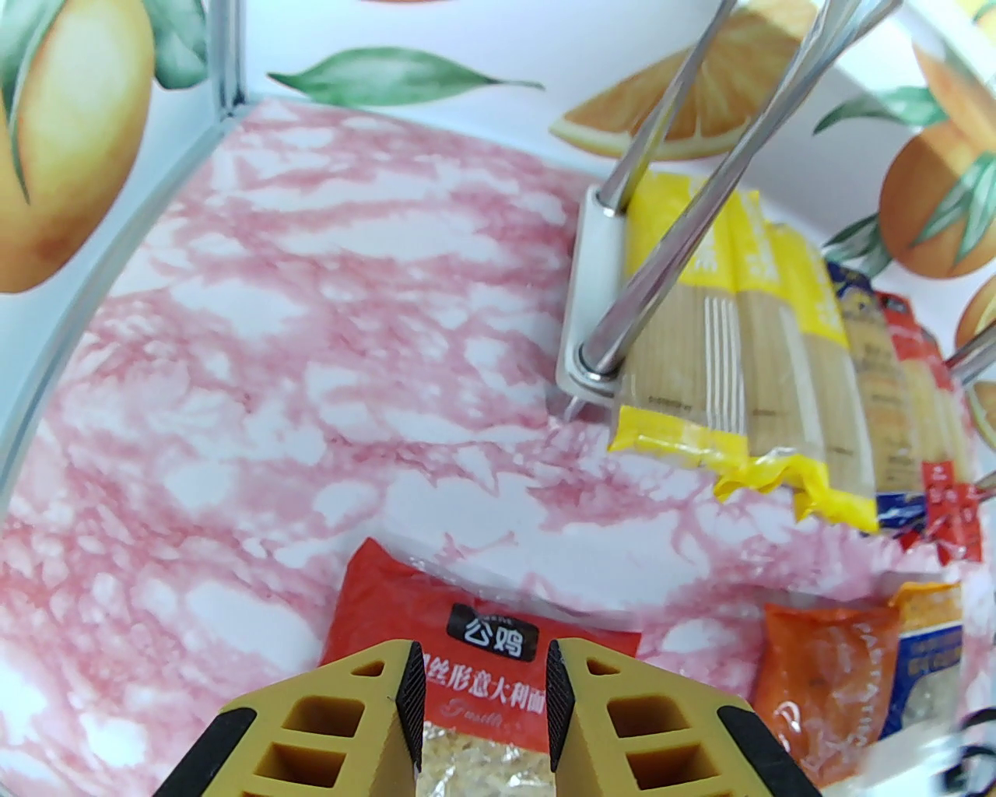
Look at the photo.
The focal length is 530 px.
**Please say whether the orange bag at pixel [828, 665] appears left or right of the red bag at pixel [485, 651] in the photo.**
Right.

**Where is the red bag at pixel [485, 651] relative to the yellow spaghetti pack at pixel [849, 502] in the image, left or right?**
Left.

**For reaching the yellow spaghetti pack, does the red bag at pixel [485, 651] go up or down in the picture?**
Up.

**Hey, if I nudge the gripper 340 mm forward, are the fingertips going to end up past the yellow spaghetti pack?**
Yes.

**Tell me if the yellow spaghetti pack is up or down from the orange bag at pixel [828, 665] in this photo.**
Up.

**do the fingertips overshoot the red bag at pixel [485, 651] when the gripper goes 160 mm forward?**
Yes.

